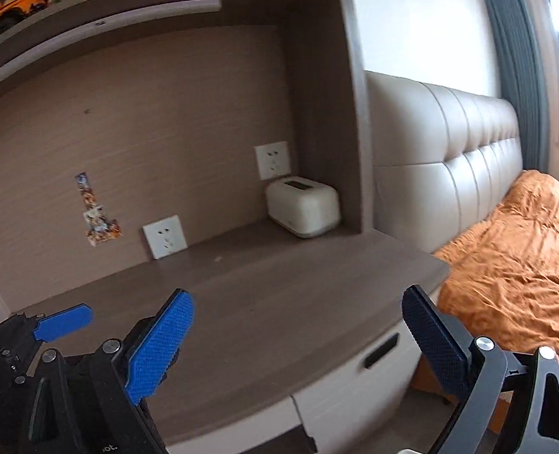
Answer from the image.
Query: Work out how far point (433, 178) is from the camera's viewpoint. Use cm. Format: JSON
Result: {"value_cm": 66.8}
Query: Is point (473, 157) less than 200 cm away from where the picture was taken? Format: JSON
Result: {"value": true}
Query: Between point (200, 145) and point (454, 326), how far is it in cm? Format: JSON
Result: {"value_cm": 56.6}
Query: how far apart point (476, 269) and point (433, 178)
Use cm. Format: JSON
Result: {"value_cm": 35.8}
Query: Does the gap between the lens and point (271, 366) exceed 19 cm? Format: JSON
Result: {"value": true}
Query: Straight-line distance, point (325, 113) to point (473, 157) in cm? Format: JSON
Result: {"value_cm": 76.6}
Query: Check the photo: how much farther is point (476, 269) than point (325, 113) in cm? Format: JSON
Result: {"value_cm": 17.9}
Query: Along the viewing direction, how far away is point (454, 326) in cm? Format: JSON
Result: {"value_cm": 7.2}
